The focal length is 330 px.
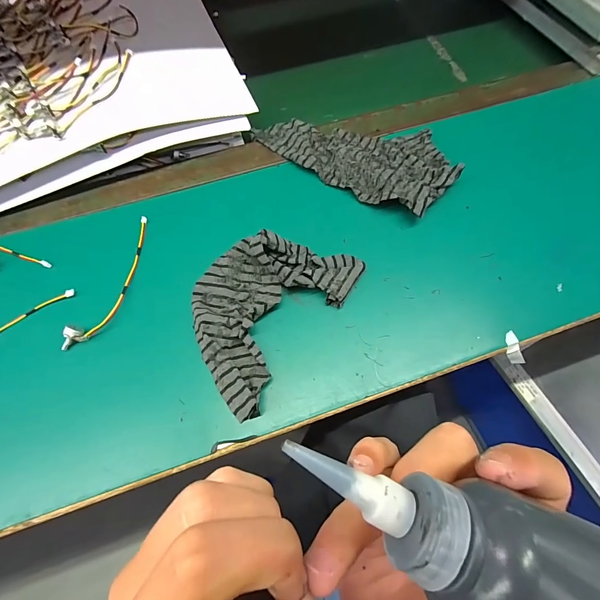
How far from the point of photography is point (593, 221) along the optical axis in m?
0.486

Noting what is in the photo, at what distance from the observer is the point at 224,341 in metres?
0.311

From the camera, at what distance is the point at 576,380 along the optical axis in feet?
2.205

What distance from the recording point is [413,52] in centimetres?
52.4

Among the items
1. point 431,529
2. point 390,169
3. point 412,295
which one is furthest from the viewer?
point 390,169

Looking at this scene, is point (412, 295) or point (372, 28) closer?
point (412, 295)

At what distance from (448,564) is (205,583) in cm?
6.8

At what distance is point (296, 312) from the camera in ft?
1.104

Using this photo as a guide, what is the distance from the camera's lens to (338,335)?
327mm

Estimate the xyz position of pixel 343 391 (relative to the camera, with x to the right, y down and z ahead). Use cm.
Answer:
(4.0, 8.4, 30.5)

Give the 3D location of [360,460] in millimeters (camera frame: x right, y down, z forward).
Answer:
(24, 64, 132)

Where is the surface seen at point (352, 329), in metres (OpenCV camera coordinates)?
(0.052, 0.029, 0.329)

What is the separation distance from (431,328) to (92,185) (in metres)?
0.439

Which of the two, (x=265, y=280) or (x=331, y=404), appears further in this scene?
(x=265, y=280)

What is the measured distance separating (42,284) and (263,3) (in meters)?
0.601

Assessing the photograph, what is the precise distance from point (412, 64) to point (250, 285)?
1.525ft

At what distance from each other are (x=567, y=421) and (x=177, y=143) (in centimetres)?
83.0

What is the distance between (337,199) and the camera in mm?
399

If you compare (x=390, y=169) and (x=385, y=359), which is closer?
(x=385, y=359)

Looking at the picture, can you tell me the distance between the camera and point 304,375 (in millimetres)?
310

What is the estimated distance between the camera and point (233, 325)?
0.313 metres

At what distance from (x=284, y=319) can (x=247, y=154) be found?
0.237 meters

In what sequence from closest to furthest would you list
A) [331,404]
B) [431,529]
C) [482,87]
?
[431,529] < [331,404] < [482,87]
